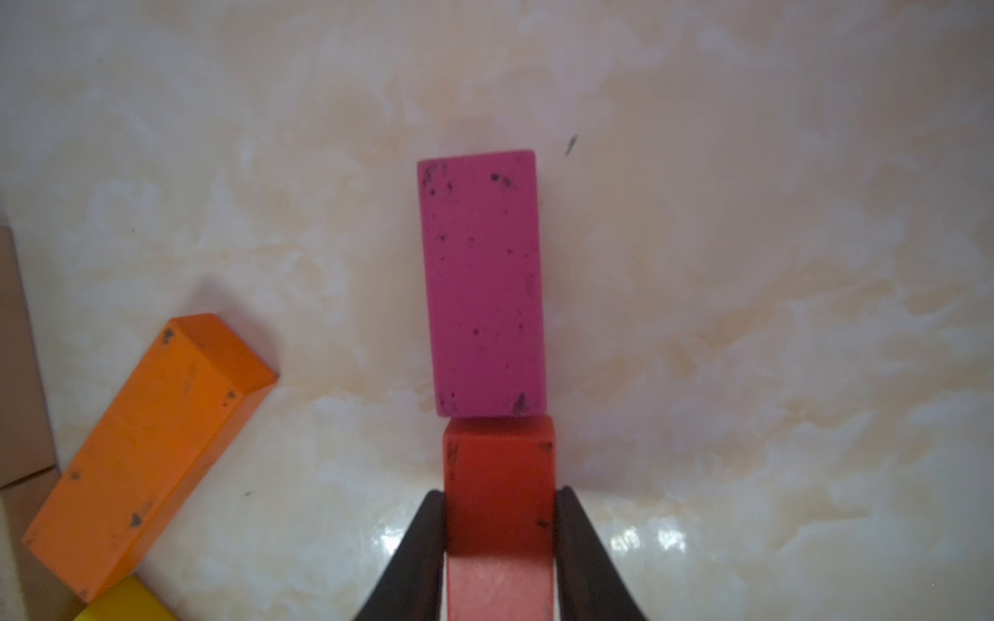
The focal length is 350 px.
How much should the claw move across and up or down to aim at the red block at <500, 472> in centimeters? right by 0.1 centimeters; up by 1.7 centimeters
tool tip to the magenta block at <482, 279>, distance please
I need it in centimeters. around 5.9 centimeters
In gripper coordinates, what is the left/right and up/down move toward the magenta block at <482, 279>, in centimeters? left by 0.3 centimeters; up by 5.6 centimeters
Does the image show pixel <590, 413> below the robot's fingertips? no
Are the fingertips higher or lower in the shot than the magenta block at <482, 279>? lower
